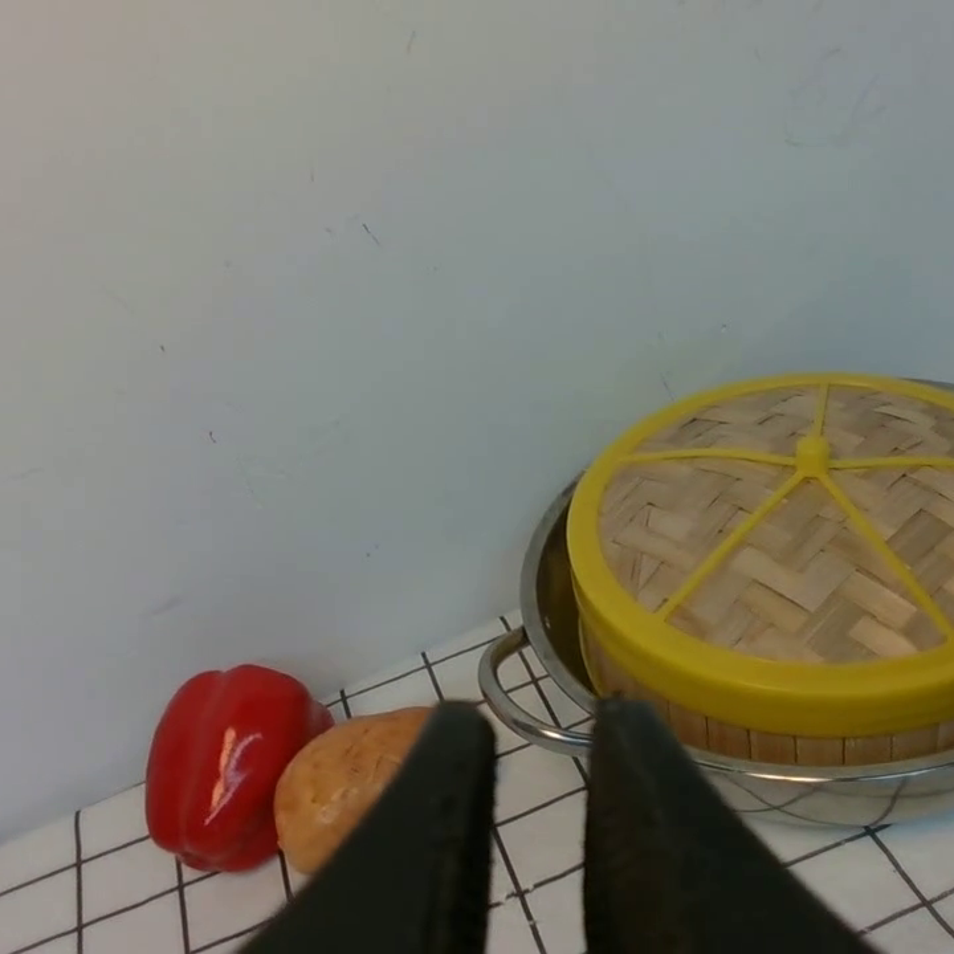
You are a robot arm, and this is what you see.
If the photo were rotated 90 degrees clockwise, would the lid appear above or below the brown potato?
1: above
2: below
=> 2
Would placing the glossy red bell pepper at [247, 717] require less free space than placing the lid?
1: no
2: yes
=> 2
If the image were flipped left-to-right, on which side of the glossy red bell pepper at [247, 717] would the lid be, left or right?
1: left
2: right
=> 1
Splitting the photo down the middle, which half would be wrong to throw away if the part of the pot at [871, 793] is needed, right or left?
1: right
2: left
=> 1
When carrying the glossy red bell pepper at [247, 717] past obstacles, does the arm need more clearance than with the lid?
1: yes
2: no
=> 2
